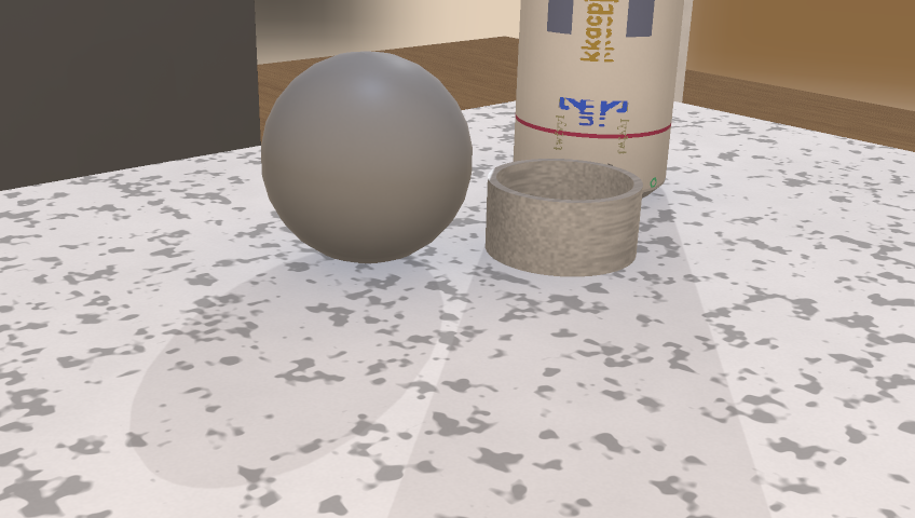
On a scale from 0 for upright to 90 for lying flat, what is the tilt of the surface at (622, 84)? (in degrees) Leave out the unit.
0
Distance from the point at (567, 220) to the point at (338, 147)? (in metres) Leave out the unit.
0.06
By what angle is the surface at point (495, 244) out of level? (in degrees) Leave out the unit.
90
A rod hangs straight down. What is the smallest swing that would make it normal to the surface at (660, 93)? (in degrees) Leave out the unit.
90
